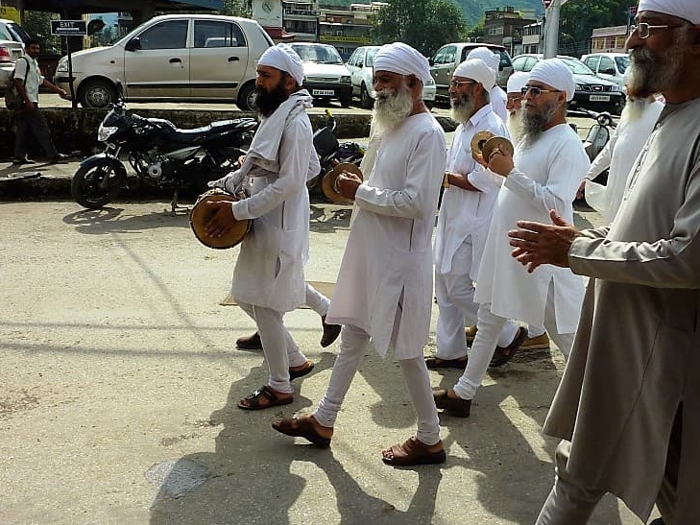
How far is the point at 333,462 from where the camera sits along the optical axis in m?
3.63

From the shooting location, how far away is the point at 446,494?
3362 mm

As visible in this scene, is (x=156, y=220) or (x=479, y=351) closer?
(x=479, y=351)

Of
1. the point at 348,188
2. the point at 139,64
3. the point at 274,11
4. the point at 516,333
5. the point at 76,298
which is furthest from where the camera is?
the point at 274,11

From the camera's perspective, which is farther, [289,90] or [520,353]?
[520,353]

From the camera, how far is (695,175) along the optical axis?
1.95m

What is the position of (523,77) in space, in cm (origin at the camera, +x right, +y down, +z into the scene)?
(125, -133, 536)

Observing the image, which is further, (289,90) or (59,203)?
(59,203)

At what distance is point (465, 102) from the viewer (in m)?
4.86

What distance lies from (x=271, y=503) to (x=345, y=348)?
78cm

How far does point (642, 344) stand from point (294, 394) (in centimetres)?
258

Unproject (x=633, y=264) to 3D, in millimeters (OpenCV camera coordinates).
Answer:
(753, 6, 1985)

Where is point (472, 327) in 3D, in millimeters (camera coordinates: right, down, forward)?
(912, 483, 5627)

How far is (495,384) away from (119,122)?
663cm

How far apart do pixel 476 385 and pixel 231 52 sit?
1142cm

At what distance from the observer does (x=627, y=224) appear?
7.02ft

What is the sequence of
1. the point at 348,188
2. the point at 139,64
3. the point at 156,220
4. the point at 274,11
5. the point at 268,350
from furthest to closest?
the point at 274,11, the point at 139,64, the point at 156,220, the point at 268,350, the point at 348,188

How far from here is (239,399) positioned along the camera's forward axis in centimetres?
432

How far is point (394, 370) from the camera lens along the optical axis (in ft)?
15.8

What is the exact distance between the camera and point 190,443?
378cm

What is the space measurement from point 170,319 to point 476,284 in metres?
2.44

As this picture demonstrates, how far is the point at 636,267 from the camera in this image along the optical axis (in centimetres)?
198

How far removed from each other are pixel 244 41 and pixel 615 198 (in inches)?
474
